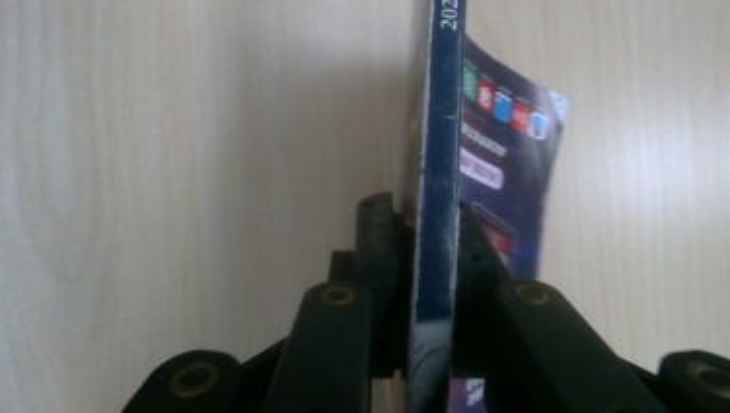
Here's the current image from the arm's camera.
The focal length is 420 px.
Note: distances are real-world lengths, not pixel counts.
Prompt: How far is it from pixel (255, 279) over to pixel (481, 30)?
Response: approximately 16.5 centimeters

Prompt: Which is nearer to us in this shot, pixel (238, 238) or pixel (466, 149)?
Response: pixel (238, 238)

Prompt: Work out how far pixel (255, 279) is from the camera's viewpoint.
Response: approximately 17.7 centimeters

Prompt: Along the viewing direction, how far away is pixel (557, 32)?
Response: approximately 23.0 centimeters

